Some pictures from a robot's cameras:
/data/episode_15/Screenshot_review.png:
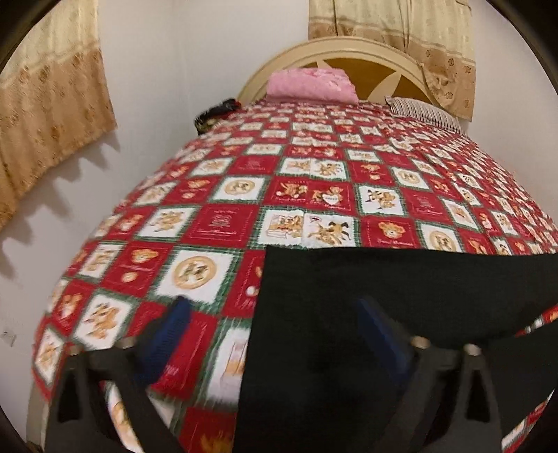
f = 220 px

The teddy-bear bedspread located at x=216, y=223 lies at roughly 30.3 cm from the camera.
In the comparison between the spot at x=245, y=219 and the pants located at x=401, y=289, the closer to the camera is the pants located at x=401, y=289.
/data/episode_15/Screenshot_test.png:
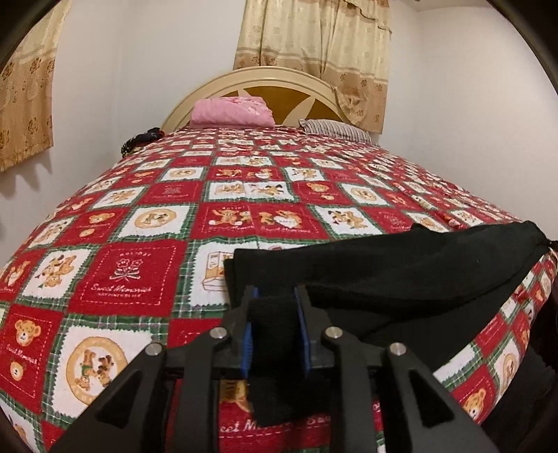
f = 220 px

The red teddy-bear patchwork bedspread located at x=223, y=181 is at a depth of 35.6 cm.
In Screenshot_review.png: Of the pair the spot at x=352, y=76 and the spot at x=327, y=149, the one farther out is the spot at x=352, y=76.
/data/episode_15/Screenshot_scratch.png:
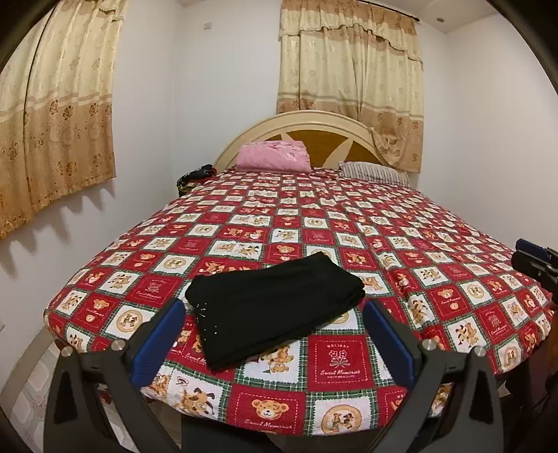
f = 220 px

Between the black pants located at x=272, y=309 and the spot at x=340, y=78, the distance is 211.3 cm.
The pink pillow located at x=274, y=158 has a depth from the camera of 152.0 cm.
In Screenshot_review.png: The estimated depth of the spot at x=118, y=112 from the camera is 87.1 cm.
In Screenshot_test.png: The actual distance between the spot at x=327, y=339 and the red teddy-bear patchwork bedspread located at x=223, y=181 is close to 33.1 cm.
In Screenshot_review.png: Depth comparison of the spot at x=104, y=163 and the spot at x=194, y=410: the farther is the spot at x=104, y=163.
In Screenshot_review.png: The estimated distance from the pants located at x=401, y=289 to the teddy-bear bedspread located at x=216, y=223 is 25.8 cm.
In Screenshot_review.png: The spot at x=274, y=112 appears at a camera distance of 89.1 cm.
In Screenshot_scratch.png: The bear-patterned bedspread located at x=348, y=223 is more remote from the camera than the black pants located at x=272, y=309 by 39.8 cm.
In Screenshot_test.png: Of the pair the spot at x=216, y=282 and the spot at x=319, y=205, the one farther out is the spot at x=319, y=205.
